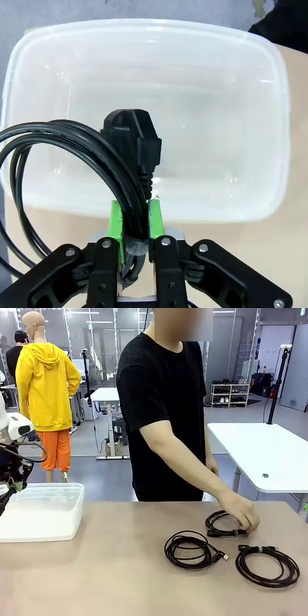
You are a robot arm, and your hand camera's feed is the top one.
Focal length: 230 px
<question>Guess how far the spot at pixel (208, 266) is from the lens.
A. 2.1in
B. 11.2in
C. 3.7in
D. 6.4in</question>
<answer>C</answer>
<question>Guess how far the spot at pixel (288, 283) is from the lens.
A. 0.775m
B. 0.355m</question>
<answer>B</answer>
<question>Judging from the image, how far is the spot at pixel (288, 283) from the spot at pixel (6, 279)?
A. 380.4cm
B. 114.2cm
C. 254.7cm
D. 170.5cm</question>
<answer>D</answer>
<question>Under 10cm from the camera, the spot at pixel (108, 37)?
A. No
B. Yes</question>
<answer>A</answer>
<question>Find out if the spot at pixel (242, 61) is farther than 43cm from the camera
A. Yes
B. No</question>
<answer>B</answer>
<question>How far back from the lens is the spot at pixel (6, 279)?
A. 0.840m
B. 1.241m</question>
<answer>B</answer>
